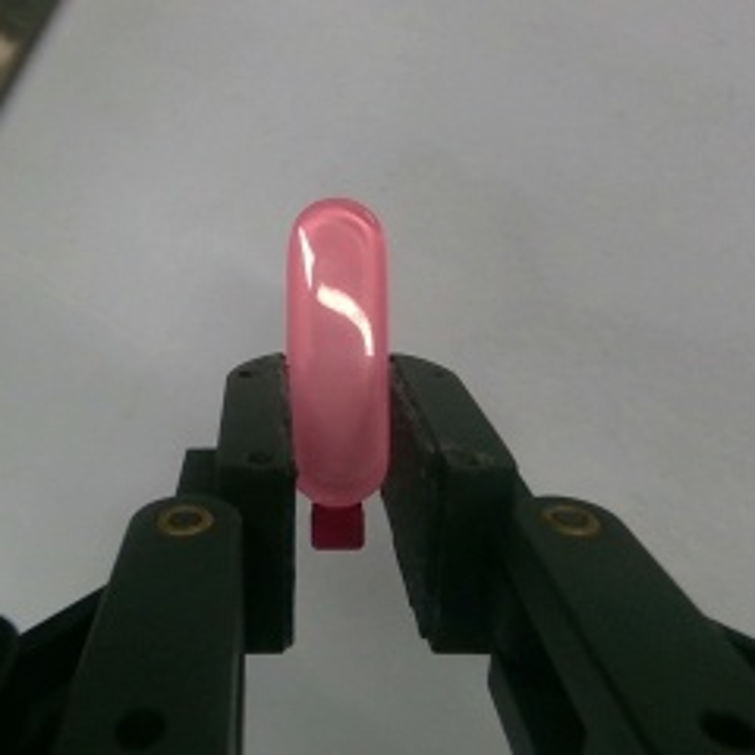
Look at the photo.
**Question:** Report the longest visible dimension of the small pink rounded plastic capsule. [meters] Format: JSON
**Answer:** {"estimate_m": 0.046}

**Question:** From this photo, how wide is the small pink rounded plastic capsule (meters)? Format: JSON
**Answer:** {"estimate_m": 0.012}

